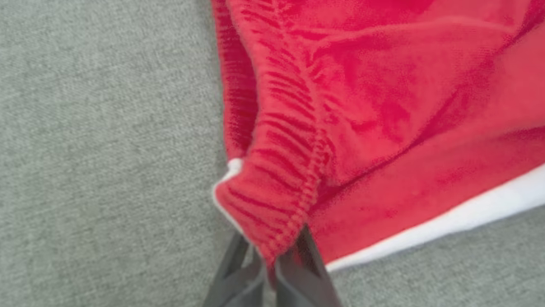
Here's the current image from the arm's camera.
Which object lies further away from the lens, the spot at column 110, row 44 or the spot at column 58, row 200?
the spot at column 110, row 44
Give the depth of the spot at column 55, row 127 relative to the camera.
11.7 centimetres
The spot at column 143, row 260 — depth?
10.4 centimetres
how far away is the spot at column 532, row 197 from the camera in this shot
11.6 centimetres
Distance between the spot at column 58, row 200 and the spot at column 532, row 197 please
13.4 centimetres
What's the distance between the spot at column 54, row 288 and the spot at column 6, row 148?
4.4 centimetres
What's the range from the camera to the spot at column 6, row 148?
11.4 centimetres
